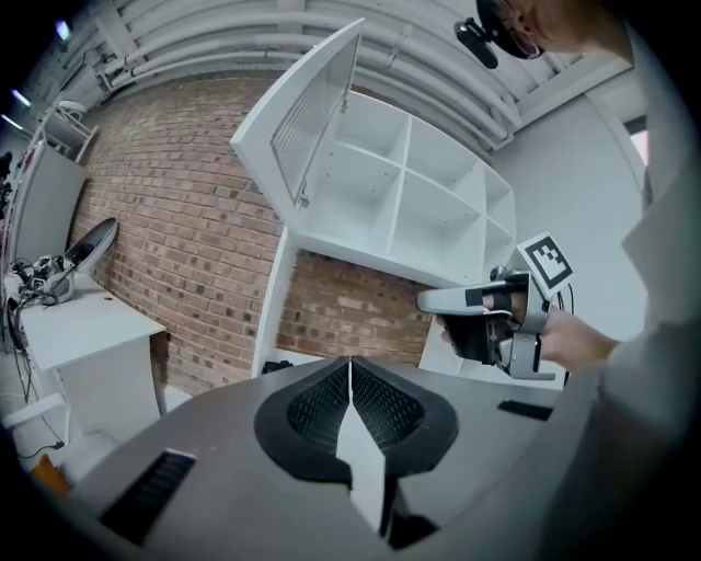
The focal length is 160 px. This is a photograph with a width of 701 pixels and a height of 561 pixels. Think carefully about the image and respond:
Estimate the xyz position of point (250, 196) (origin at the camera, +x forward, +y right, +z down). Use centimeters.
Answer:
(66.4, -46.3, -38.0)

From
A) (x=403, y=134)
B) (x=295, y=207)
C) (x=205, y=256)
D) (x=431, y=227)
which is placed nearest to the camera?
(x=295, y=207)

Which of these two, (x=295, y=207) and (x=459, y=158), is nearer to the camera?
(x=295, y=207)

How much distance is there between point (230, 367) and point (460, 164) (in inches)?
60.56

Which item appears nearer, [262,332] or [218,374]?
[262,332]

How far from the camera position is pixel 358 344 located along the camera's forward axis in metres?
0.778

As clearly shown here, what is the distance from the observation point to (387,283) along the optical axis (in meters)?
0.806

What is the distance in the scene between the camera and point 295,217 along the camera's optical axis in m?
0.398

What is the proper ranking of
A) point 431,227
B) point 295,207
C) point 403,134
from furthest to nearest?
point 431,227 → point 403,134 → point 295,207

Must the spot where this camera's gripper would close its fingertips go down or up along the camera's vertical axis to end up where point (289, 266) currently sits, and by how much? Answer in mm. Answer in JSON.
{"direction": "up", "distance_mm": 92}

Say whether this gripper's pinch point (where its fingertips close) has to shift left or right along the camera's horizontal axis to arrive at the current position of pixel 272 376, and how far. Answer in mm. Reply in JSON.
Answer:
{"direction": "left", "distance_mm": 50}

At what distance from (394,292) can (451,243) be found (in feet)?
1.221

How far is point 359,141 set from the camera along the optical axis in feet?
2.265

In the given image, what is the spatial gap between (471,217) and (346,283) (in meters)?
0.643

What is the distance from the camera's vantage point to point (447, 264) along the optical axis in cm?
72.7

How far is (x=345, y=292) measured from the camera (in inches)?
29.95

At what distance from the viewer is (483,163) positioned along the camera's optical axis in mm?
589

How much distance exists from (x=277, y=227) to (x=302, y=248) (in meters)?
0.171

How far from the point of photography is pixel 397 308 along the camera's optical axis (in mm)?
820

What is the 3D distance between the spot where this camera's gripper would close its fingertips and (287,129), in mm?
295

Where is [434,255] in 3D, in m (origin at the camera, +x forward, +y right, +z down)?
(0.780, 0.432, -0.110)

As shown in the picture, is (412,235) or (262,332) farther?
(412,235)

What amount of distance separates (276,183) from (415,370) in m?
0.292

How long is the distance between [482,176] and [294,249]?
2.999 feet

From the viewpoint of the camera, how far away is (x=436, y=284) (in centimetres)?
70.7

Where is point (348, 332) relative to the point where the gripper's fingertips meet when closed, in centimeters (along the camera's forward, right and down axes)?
(65.6, -0.9, 21.0)

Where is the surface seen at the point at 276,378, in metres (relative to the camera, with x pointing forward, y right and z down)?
(0.076, -0.038, 0.054)
